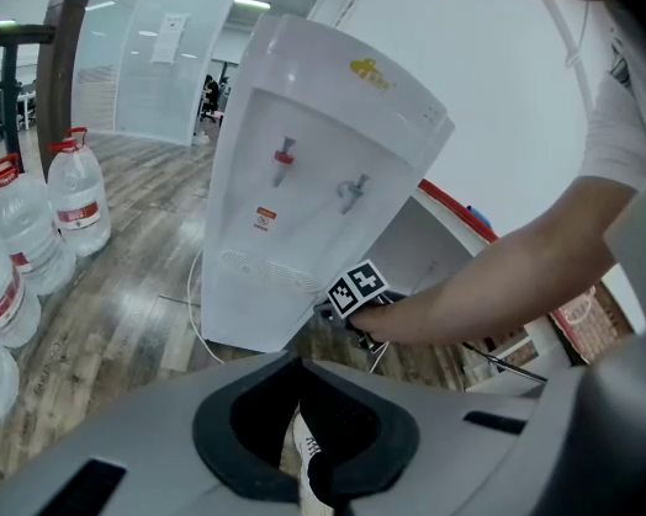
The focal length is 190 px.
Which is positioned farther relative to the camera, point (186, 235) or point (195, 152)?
point (195, 152)

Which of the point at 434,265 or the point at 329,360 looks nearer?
the point at 329,360

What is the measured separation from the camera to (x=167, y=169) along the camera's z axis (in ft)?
4.285

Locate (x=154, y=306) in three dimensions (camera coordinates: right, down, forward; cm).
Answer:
(-65.7, 18.1, 54.5)

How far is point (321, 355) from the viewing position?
0.772 metres

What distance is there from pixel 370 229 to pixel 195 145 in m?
2.931

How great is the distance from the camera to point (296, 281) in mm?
392

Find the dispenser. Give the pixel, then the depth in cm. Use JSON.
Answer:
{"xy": [310, 197], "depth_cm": 30.2}

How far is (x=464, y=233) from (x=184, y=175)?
195.9 cm

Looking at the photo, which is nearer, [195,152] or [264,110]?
[264,110]

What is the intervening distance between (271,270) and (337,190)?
204 millimetres

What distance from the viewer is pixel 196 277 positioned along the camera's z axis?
0.737 metres

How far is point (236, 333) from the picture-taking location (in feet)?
1.781

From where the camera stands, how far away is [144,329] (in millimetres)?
467

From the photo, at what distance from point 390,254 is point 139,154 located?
2552mm

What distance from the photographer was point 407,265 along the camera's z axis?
1085 mm

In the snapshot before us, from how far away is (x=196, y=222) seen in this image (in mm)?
1000

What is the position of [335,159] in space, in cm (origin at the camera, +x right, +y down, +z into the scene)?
(2.1, -14.1, 25.3)
